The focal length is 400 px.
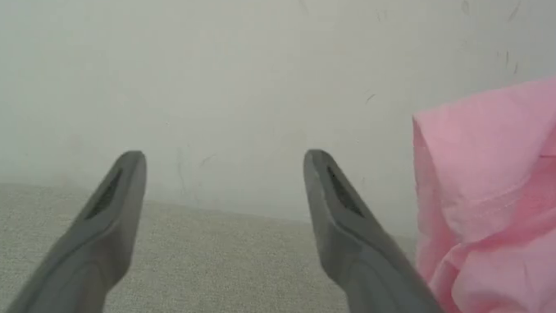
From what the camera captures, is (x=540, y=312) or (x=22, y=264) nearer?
(x=540, y=312)

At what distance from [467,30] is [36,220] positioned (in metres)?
0.531

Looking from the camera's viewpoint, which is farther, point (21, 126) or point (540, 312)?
point (21, 126)

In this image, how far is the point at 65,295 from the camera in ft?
0.216

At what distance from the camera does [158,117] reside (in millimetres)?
526

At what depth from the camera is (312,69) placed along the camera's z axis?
0.516 m

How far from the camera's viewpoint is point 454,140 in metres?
0.228

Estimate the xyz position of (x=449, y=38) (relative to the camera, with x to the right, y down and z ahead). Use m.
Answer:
(0.215, -0.148, 0.514)

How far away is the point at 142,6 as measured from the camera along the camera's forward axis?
45.6cm

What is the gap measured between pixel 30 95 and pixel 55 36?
0.295 feet

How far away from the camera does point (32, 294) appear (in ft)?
0.211

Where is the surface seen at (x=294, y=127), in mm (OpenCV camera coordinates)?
(21, -38, 552)

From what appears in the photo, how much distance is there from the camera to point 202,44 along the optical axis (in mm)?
486

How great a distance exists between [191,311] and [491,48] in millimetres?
474

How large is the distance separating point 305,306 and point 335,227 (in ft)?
0.871

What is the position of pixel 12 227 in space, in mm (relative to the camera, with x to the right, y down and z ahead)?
(-236, 65, 345)

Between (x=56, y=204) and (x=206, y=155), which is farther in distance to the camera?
(x=206, y=155)

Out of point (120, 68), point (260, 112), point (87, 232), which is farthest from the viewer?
point (260, 112)

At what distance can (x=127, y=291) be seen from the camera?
30.4 cm

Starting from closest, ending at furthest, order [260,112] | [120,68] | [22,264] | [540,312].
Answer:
[540,312]
[22,264]
[120,68]
[260,112]

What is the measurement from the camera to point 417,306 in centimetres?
6.8

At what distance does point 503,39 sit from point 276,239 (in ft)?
1.260

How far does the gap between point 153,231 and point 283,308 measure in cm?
14.3
